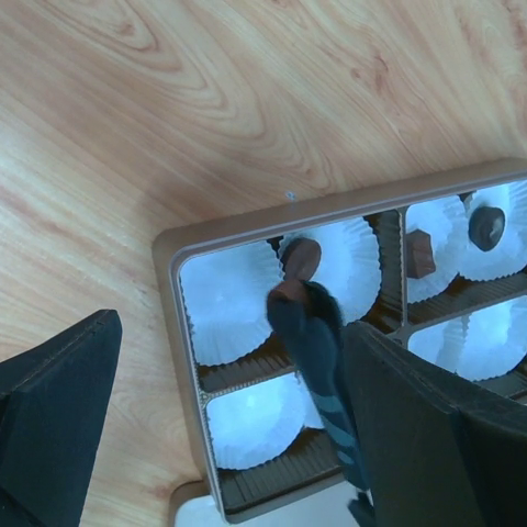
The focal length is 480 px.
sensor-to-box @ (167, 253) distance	27.7 cm.
